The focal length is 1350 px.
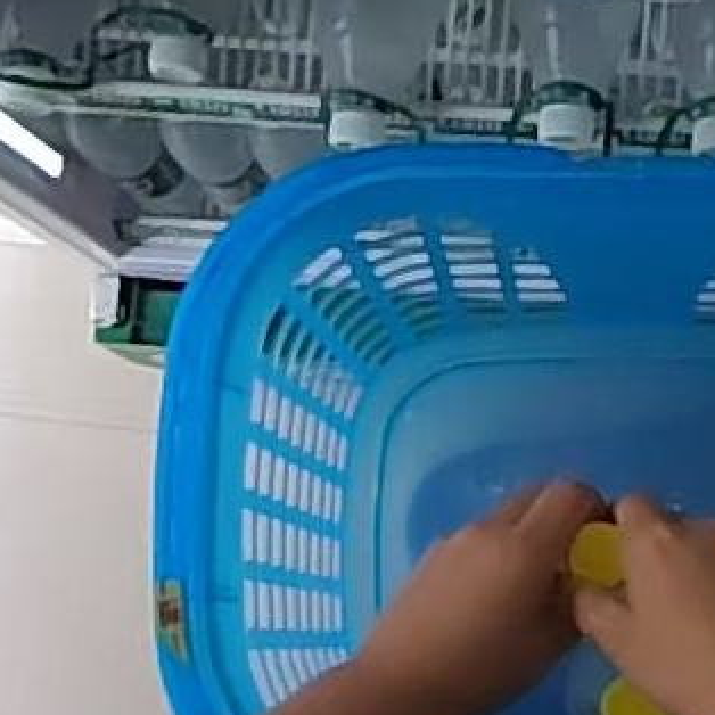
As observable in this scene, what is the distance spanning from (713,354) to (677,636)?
0.329 m

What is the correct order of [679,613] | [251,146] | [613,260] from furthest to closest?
[251,146] > [613,260] > [679,613]

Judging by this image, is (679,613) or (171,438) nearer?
(679,613)

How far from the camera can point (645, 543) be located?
53.0 centimetres

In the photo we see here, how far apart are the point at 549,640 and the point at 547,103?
1.201 feet

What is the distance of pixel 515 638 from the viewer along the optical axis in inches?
21.13

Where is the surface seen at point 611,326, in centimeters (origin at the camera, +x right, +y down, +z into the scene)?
(14.8, -1.8, 78.3)

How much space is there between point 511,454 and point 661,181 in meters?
0.264

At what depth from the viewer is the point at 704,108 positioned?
2.571 feet

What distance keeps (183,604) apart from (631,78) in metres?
0.440

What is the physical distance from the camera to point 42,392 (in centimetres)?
166.7

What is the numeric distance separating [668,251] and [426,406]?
0.193m

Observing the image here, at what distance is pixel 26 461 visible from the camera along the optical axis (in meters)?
1.664

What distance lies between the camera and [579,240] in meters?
0.693

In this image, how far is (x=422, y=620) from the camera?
51.9 cm

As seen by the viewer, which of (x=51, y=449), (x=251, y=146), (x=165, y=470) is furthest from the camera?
(x=51, y=449)

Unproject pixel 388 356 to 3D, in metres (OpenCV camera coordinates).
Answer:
(0.019, 0.000, 0.808)

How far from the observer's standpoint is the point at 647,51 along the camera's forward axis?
0.829 m

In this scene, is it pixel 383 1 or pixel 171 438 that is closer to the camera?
pixel 171 438

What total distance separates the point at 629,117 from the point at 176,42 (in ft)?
0.902

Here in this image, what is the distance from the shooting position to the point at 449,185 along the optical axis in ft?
2.048

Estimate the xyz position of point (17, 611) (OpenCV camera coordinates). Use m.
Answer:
(-0.406, 0.306, 1.651)

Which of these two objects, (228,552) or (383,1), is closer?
(228,552)
